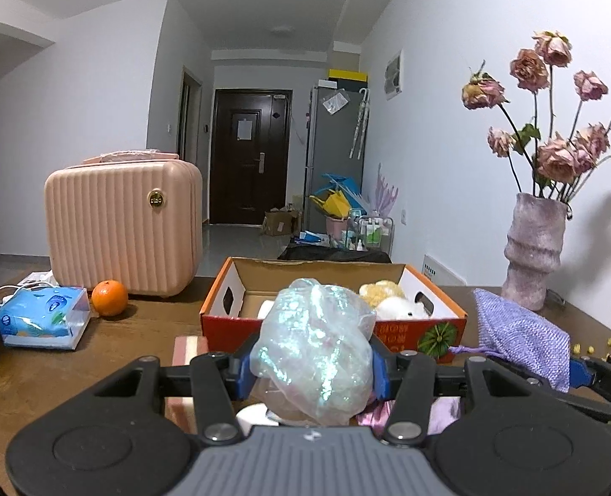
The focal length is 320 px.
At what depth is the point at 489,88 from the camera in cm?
34.4

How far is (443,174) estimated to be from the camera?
140.1cm

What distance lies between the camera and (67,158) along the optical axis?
2298 millimetres

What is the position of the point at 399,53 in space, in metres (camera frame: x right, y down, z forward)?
(0.671, -1.432, 1.911)

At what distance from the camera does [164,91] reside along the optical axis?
2558mm

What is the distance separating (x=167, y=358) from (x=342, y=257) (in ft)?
3.355

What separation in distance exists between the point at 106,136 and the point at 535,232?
304.3cm

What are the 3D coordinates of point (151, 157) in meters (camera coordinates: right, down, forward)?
(-0.283, -0.168, 0.515)

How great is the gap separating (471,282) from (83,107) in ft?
10.798

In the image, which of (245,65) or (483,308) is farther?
(245,65)

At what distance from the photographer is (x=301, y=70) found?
4.245 meters

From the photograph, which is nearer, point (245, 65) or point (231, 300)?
point (231, 300)

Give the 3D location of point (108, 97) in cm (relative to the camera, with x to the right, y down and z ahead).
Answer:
(-178.6, -138.4, 221.0)

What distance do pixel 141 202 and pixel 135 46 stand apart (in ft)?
8.970

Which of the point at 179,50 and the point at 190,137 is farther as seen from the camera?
the point at 190,137

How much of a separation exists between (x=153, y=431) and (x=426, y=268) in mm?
1597

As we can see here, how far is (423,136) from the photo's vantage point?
162.0 centimetres

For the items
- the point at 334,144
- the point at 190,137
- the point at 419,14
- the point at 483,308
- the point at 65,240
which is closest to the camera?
the point at 483,308

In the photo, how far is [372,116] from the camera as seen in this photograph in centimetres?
269.8

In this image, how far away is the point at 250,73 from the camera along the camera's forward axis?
4.216 m

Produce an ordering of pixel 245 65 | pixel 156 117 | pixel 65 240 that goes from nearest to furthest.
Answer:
pixel 65 240
pixel 156 117
pixel 245 65

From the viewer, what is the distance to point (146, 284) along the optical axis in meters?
0.488

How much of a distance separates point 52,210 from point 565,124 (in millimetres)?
1191
